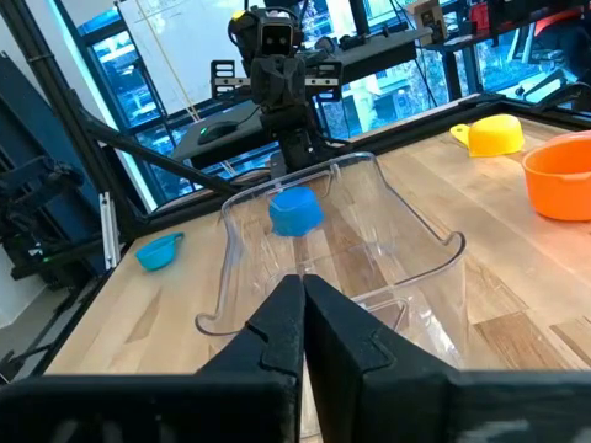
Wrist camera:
### Q: how far are the fingertips from the orange cup seen at (575, 183)?
Around 355 millimeters

